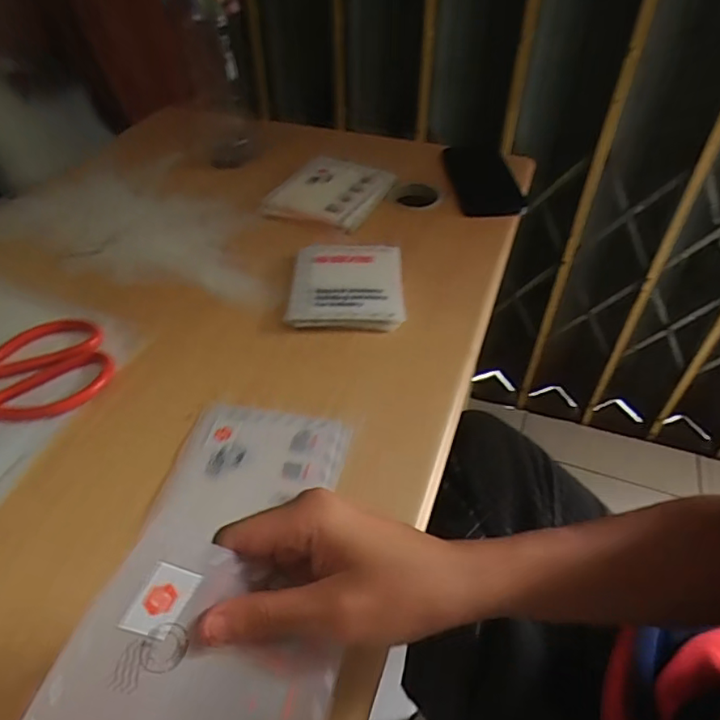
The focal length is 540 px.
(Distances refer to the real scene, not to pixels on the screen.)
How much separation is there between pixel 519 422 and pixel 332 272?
0.976m

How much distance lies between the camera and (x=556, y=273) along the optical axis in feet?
3.702

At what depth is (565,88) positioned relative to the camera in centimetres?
100.7

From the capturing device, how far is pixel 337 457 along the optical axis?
1.275 feet

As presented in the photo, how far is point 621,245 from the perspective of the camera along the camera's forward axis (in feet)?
3.380

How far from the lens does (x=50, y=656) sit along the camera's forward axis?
0.999ft

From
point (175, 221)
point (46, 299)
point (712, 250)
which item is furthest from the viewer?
point (712, 250)

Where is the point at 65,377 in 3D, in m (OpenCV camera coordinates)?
(-0.239, 0.014, 0.438)

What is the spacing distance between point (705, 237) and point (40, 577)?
1.088 metres

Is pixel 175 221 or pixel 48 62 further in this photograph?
pixel 48 62

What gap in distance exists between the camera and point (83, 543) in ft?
1.150

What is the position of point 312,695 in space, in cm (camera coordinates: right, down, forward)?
(-2.0, 14.1, 22.7)

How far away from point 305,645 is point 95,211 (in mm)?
563

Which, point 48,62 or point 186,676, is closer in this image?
point 186,676

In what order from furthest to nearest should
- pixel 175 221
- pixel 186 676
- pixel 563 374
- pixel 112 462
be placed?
pixel 563 374 → pixel 175 221 → pixel 112 462 → pixel 186 676

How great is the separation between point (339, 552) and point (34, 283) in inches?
17.99

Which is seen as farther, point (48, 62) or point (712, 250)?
point (712, 250)

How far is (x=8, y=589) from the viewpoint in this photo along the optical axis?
0.324m

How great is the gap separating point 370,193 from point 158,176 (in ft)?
0.898

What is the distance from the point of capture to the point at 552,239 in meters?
1.080

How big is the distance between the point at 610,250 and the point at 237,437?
0.900 metres

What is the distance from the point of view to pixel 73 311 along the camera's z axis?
502 millimetres

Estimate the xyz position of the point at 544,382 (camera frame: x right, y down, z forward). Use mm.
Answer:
(468, 57, 1372)
